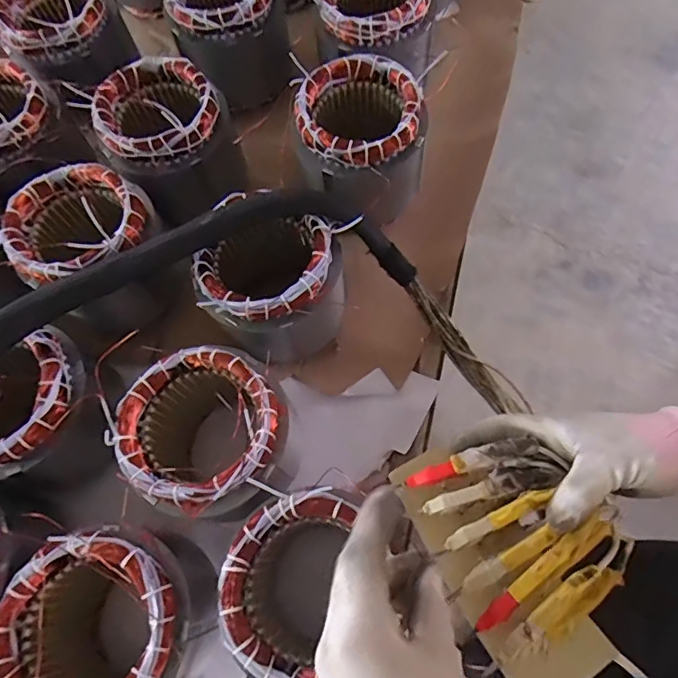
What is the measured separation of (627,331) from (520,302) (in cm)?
31.6

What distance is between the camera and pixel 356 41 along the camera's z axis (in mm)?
648

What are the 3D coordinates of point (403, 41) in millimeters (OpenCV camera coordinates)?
(83, -382, 659)

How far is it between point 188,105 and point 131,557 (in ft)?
1.752

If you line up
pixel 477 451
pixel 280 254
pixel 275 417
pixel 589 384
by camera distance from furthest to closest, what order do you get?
pixel 589 384 → pixel 280 254 → pixel 275 417 → pixel 477 451

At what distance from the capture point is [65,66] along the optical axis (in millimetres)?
689

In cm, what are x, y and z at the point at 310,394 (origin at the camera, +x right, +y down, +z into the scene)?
(-3.4, 6.5, 60.8)

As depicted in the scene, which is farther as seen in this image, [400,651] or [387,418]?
[387,418]

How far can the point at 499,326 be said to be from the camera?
5.191 ft

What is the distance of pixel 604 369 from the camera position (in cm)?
148.3

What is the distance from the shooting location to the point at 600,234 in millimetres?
1745

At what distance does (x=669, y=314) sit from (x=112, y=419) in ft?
5.435

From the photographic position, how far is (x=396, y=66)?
0.585m

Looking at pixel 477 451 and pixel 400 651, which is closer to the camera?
pixel 400 651

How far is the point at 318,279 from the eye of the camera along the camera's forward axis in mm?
498

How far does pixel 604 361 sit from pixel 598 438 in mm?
1293

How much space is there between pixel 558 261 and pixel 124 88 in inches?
57.42

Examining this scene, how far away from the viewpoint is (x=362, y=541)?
28.9 centimetres

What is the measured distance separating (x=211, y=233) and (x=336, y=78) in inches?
9.45

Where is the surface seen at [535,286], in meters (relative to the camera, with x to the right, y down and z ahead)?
(0.636, -0.172, 1.663)

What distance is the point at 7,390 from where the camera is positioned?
472 millimetres

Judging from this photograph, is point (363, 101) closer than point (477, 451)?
No

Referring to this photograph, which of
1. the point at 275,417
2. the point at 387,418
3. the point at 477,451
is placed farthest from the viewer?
the point at 387,418
